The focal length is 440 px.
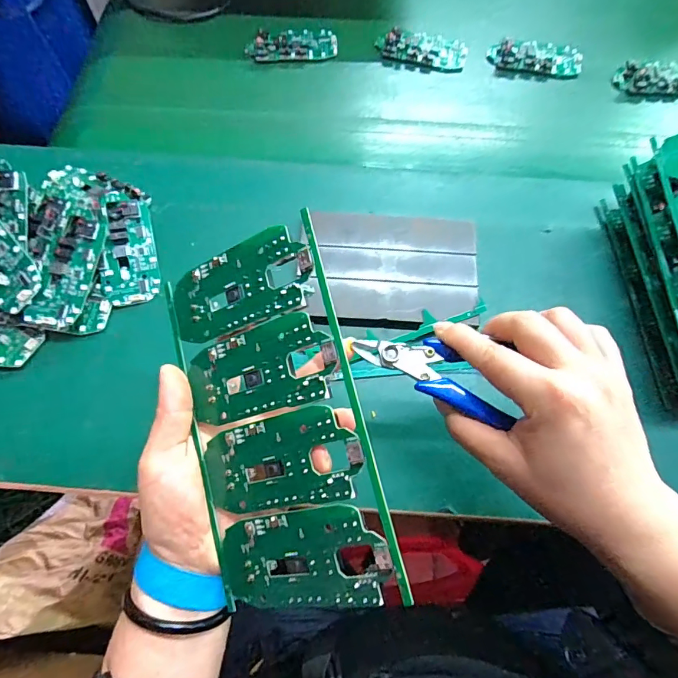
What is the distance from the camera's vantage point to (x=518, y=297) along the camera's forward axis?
364mm

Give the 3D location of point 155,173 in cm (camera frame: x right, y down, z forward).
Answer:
(-17.4, -15.7, 41.3)

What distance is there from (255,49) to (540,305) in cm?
39.1

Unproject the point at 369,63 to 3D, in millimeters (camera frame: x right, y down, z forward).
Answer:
(33, -294, 466)

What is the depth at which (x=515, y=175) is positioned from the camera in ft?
1.345

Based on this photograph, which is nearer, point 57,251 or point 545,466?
point 545,466

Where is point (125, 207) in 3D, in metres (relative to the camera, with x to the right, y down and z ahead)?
(-0.179, -0.110, 0.365)

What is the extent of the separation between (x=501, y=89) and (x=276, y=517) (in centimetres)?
47.3

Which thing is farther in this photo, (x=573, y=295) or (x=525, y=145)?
(x=525, y=145)

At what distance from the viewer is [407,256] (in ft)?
1.196

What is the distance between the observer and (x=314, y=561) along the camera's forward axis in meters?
0.214

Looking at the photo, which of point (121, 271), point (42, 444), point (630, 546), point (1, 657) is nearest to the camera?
point (630, 546)

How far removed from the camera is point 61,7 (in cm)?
62.0

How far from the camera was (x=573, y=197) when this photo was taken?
40.2 cm

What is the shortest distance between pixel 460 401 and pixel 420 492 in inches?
3.93

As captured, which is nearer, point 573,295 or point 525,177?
point 573,295

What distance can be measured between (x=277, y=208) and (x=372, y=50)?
0.229 metres

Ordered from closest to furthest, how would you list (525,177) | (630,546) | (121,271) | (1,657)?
1. (630,546)
2. (121,271)
3. (525,177)
4. (1,657)

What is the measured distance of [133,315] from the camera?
354 millimetres

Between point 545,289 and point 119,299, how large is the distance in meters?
0.352

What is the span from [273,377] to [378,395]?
0.127 metres

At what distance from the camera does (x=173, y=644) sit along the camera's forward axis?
0.771 feet

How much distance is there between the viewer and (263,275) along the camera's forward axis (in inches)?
9.17
